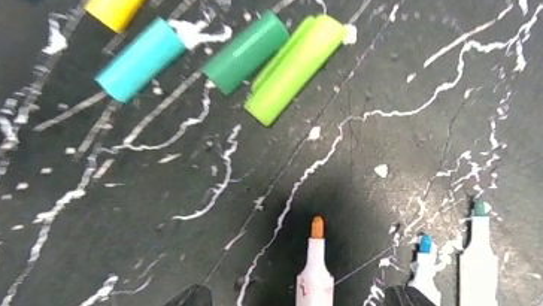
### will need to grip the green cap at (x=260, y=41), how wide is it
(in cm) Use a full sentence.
The breadth of the green cap at (x=260, y=41) is about 1.2 cm.

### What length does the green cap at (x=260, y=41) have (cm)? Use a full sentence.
The estimate for the length of the green cap at (x=260, y=41) is 3.0 cm.

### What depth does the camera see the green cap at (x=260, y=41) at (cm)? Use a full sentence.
The scene depth at the green cap at (x=260, y=41) is 19.4 cm.

